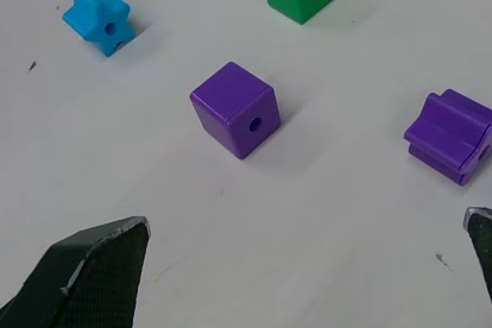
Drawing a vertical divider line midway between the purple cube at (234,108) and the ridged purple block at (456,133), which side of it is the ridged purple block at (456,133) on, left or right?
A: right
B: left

A: right

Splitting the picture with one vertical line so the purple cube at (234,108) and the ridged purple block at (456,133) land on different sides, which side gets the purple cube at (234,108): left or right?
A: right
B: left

B: left

